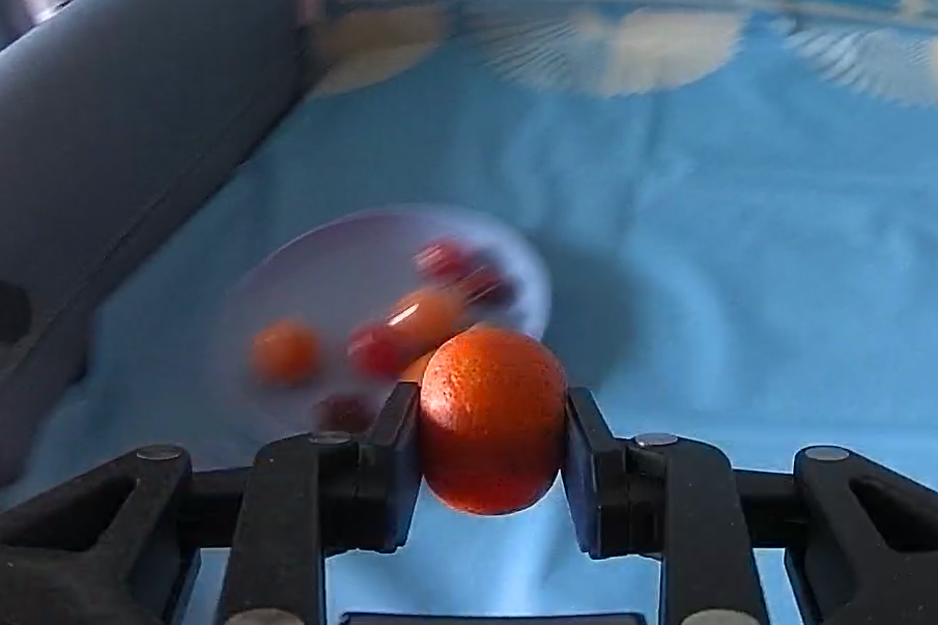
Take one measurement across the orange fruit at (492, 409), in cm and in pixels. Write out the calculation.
Physical size ~ 3.3 cm
Edges: (489, 514), (495, 328)
Apparent size = sqrt((495 - 489)**2 + (514 - 328)**2) = 186 px
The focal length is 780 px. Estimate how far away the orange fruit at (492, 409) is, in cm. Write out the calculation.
Depth = focal length * physical size / apparent size = 780 * 3.3 / 186 = 13.8 cm
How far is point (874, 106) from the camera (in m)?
0.586
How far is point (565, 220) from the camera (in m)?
0.544
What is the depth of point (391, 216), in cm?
52.9
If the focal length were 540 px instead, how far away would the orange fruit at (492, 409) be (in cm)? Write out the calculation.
Depth = focal length * physical size / apparent size = 540 * 3.3 / 186 = 9.6 cm
